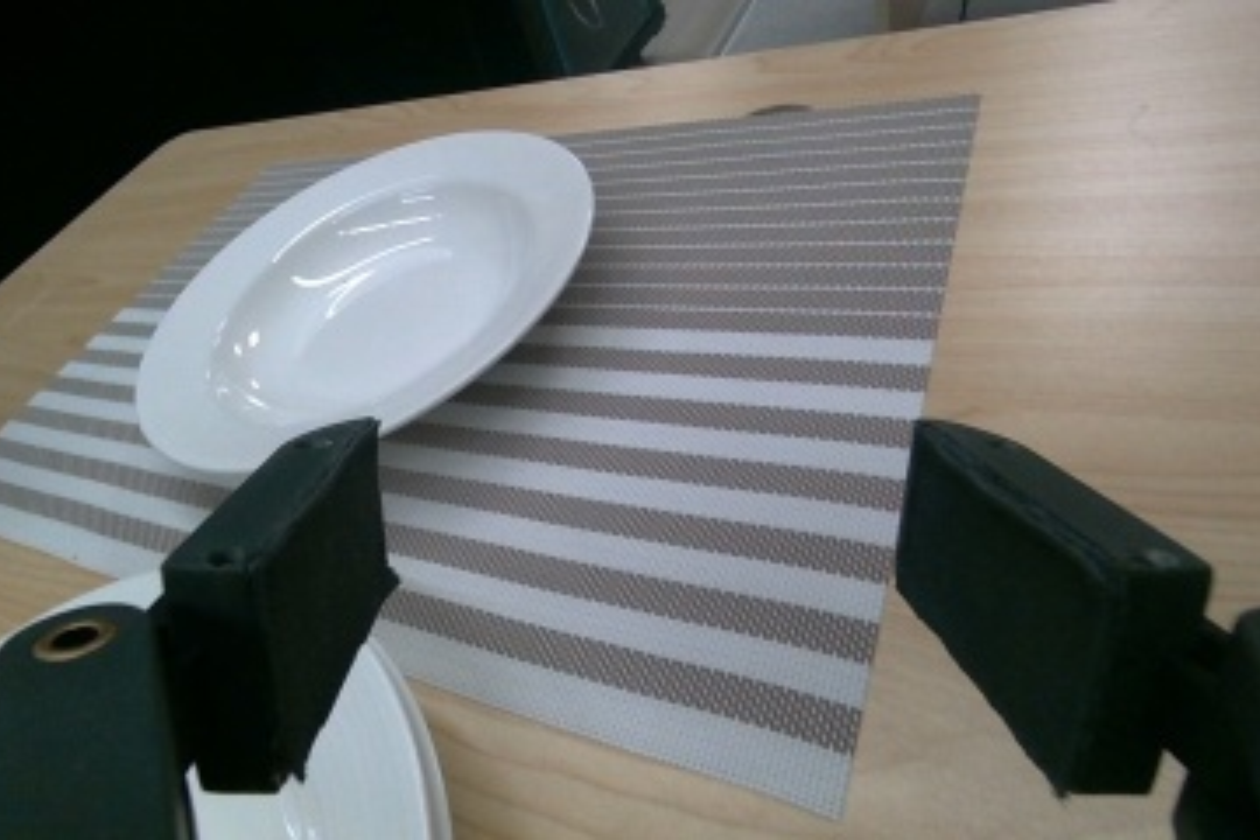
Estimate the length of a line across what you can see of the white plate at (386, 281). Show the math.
True span ≈ 20.6 cm
Opposite edges: (150, 442), (575, 158)
Apparent span = sqrt((575 - 150)^2 + (442 - 158)^2) = 511 px
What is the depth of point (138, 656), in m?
0.061
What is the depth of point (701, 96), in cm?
40.4
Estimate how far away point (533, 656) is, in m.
0.219
